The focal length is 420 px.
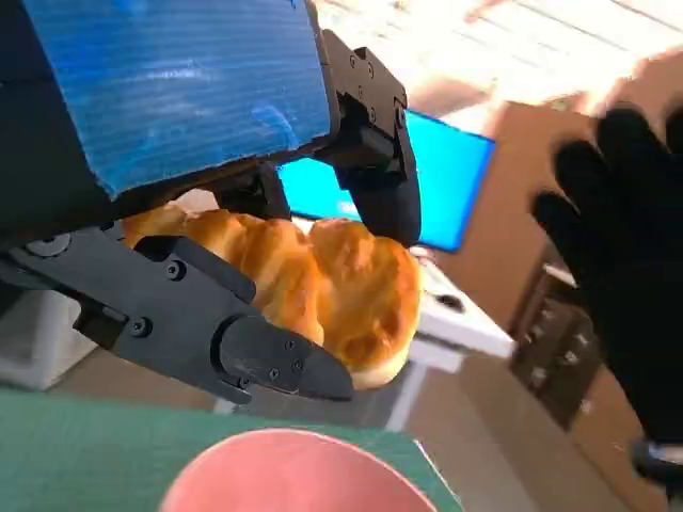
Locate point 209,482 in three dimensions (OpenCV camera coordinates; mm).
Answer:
(-88, 151, 280)

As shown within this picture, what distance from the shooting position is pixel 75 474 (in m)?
0.34

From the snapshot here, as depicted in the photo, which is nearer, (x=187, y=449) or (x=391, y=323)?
(x=391, y=323)

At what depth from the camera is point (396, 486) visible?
32.2 cm

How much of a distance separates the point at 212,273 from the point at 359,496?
30.1cm

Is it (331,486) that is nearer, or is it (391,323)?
(391,323)

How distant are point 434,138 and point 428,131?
24 mm

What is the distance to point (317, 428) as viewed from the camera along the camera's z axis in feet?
1.70

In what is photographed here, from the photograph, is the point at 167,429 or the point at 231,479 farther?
the point at 167,429

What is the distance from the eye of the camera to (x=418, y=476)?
474mm

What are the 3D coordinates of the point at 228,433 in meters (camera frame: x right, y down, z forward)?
(-0.120, 0.189, 0.449)

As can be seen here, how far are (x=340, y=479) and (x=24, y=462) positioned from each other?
0.833 feet

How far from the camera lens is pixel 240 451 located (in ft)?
1.00

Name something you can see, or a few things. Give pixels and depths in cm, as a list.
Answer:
- bread (332, 288): 13.7 cm

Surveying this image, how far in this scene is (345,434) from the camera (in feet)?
1.69

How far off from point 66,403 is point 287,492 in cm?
24.6

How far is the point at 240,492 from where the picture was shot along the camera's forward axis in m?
0.30

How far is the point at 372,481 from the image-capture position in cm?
33.0
